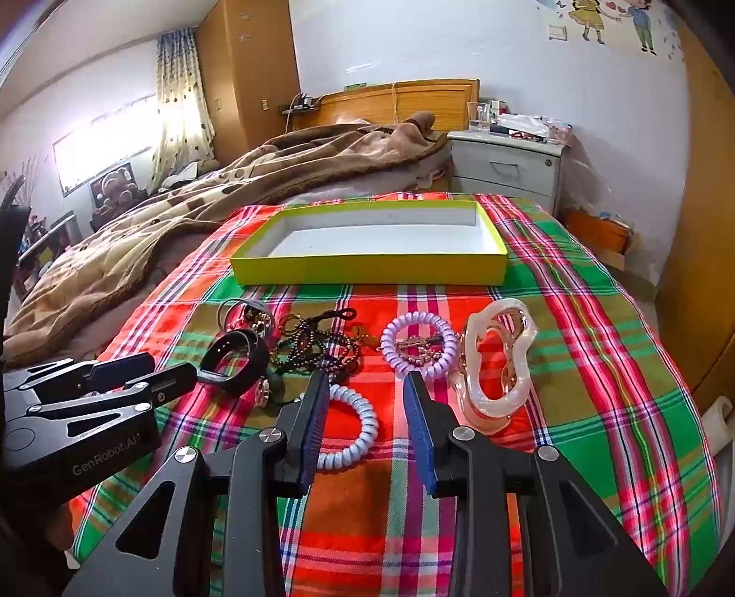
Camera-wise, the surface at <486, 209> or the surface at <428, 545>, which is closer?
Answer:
surface at <428, 545>
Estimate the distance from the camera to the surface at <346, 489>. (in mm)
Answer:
122
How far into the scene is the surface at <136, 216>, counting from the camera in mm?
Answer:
935
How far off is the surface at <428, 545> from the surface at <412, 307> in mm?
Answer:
181
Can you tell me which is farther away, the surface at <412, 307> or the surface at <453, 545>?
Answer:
surface at <412, 307>
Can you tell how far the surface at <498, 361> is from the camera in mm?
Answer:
185
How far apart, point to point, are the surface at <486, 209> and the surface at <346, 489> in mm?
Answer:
415
